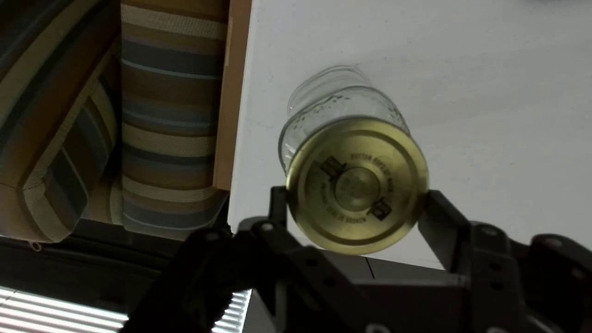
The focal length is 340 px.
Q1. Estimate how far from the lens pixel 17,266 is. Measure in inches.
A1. approximately 27.7 inches

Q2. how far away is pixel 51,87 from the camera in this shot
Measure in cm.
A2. approximately 36.3 centimeters

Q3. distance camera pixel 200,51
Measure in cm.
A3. approximately 36.9 centimeters

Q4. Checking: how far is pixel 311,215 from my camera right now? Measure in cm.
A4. approximately 16.2 centimeters

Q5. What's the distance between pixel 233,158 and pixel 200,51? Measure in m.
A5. approximately 0.122 meters

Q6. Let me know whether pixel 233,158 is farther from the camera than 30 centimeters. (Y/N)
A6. Y

